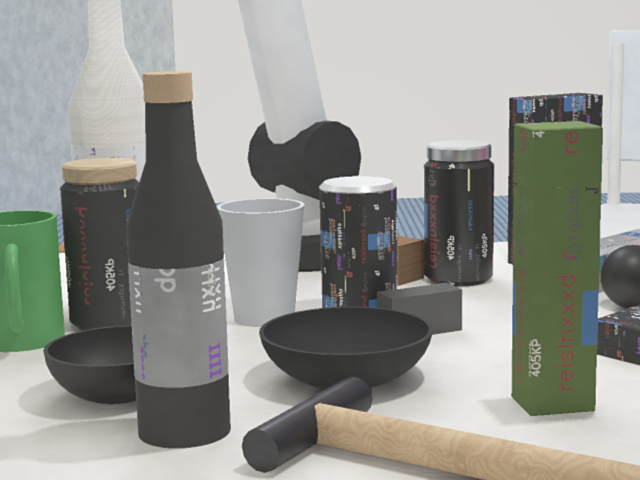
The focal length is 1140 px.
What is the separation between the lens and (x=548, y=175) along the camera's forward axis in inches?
28.39

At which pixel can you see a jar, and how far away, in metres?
[97, 239], 0.951 metres

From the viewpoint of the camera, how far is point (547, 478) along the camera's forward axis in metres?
0.619

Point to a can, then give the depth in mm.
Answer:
[357,240], 947 mm

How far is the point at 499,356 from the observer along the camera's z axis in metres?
0.882

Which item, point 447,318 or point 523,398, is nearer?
point 523,398

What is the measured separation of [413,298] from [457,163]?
0.651 feet

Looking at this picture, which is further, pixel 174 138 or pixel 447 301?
pixel 447 301

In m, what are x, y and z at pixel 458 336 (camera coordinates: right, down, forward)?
(0.114, 0.080, 0.938)

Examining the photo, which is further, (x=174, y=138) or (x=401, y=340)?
(x=401, y=340)

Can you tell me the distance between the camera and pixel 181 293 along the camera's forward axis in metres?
0.692

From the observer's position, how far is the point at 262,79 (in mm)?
1155

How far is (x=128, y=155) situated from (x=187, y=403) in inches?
14.79

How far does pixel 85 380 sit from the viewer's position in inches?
30.14

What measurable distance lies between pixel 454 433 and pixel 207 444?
0.528ft

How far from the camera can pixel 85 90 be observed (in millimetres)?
1018

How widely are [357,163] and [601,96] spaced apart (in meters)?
0.260

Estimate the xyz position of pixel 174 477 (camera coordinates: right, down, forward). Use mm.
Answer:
(-85, 139, 667)

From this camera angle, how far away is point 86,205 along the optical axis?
37.24 inches
